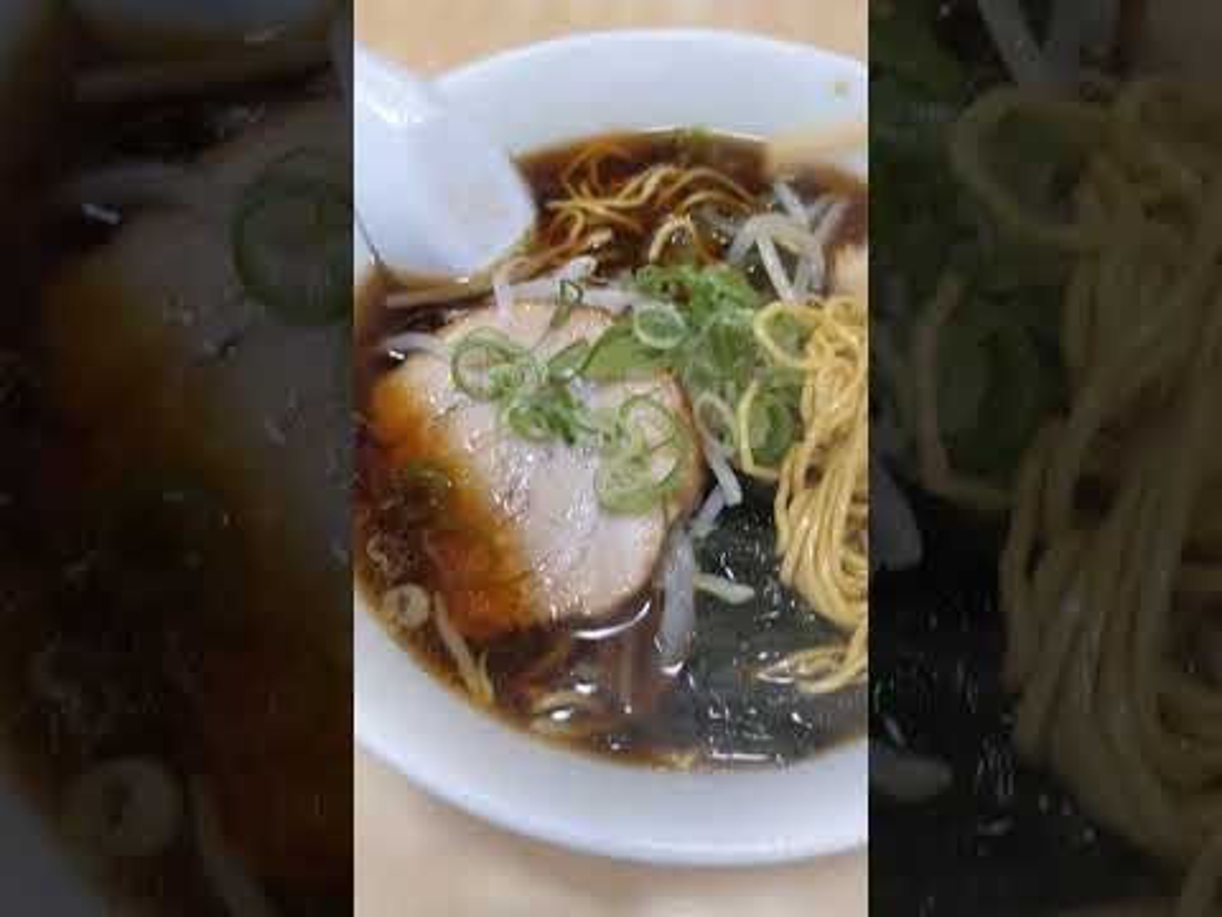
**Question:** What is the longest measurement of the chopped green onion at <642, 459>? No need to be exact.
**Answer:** ~1 inch

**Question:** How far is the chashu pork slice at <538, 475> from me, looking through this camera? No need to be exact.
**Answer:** ~18 inches

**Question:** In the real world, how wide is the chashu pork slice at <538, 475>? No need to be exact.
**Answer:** ~3 inches

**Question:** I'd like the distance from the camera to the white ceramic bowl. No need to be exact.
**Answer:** ~18 inches

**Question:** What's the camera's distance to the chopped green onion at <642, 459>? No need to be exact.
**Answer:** ~18 inches

